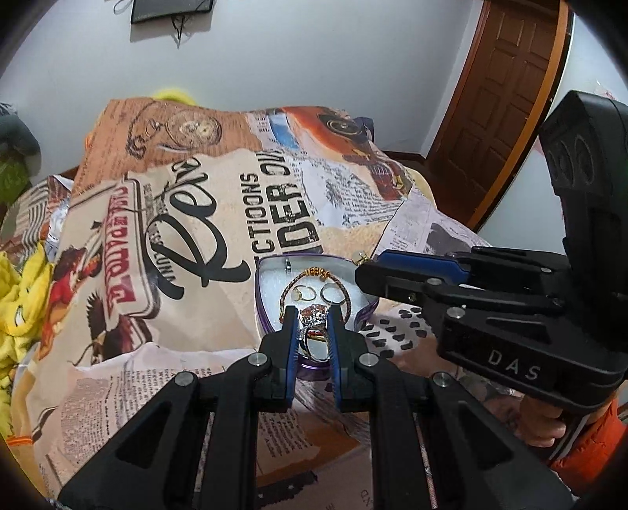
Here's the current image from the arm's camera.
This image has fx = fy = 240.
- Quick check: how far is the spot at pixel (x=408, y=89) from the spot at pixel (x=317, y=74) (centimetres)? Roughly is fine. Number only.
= 77
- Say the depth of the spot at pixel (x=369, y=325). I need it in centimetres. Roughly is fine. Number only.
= 20
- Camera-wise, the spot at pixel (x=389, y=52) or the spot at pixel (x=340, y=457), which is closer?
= spot at pixel (x=340, y=457)
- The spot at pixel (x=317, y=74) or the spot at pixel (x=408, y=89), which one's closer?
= spot at pixel (x=317, y=74)
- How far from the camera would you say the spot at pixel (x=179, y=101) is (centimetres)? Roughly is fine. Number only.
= 92
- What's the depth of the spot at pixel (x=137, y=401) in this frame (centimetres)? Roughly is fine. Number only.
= 9
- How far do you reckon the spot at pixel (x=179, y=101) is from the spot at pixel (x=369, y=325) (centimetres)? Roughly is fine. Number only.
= 135
